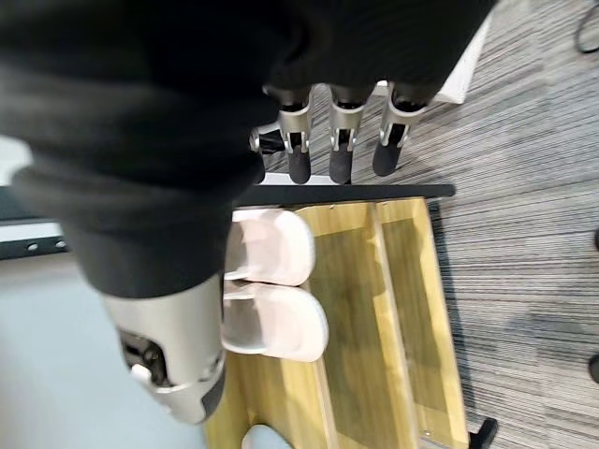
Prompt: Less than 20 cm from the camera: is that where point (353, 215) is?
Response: No

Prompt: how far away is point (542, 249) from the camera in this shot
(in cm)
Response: It's about 53.1 cm away.

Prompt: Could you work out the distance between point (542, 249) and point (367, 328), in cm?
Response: The distance is about 35.4 cm.

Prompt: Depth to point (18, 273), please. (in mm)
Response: Roughly 374 mm from the viewpoint.

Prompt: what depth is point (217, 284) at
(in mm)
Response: About 66 mm.

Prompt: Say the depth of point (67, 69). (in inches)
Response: The camera is 1.4 in from point (67, 69).

